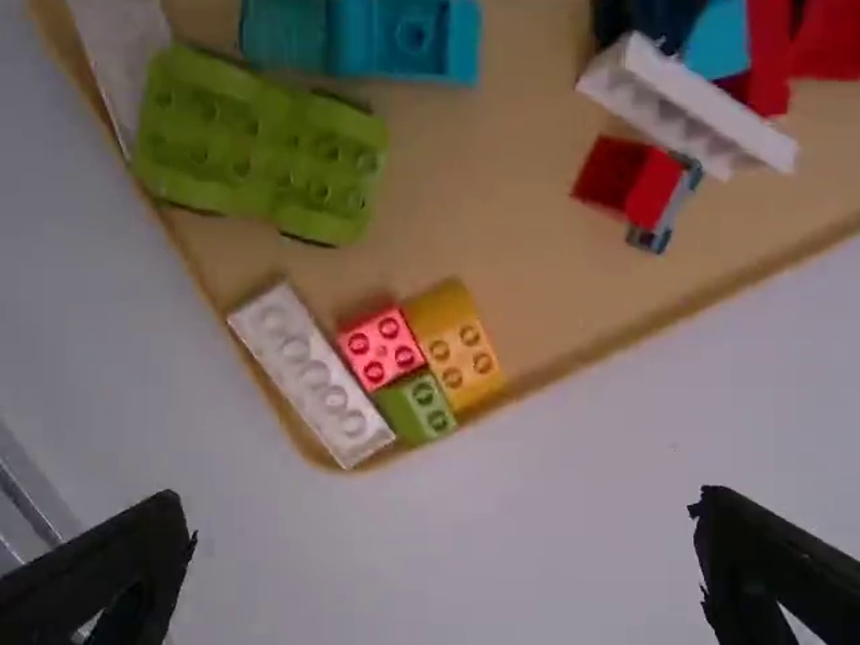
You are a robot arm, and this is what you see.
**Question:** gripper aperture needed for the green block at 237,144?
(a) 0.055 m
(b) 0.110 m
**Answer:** a

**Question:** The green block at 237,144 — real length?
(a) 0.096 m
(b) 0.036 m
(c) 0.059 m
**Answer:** a

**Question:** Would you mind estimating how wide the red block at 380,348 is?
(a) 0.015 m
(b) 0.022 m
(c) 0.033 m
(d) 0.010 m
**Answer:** c

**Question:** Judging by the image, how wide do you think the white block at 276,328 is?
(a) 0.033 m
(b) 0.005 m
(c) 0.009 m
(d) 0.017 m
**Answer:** a

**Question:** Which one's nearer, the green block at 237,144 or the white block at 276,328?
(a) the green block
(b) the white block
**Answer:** a

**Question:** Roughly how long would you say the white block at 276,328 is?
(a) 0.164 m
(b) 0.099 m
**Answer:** b

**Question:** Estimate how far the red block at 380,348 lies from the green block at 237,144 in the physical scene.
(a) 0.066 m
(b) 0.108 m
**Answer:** b

